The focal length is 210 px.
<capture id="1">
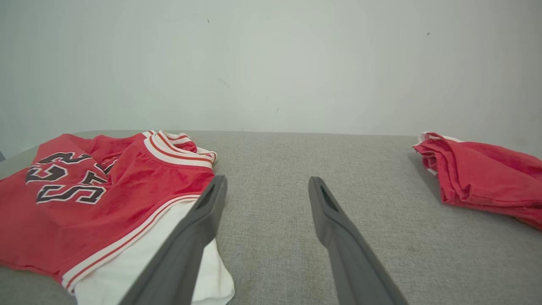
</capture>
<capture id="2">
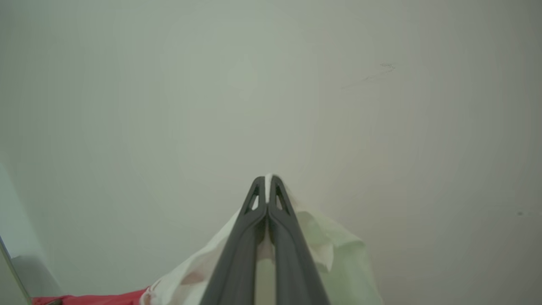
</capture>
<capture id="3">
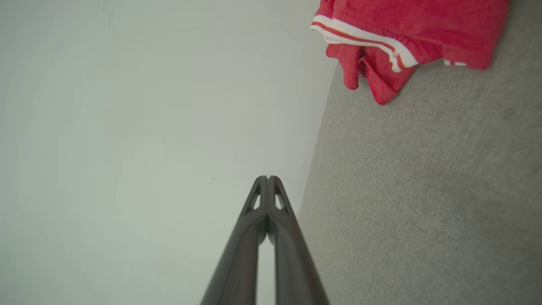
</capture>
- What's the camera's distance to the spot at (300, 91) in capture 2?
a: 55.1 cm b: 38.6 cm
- b
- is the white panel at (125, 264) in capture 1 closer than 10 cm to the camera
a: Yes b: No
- b
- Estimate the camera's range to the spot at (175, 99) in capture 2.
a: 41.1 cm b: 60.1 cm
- a
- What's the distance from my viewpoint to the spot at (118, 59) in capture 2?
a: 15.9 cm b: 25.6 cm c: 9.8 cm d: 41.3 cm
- d
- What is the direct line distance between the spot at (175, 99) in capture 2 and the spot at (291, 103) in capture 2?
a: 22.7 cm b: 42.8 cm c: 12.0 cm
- a
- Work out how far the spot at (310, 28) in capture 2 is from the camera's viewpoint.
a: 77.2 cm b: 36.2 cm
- b
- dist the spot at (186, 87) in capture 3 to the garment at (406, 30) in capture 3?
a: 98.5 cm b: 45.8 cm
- b
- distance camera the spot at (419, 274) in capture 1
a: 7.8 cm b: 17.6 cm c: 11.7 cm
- b
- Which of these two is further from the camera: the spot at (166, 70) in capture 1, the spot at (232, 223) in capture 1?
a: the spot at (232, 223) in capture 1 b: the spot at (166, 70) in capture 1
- b
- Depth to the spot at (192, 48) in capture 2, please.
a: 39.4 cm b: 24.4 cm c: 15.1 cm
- a
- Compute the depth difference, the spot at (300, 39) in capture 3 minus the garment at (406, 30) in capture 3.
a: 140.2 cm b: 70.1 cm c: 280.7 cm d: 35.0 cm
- d
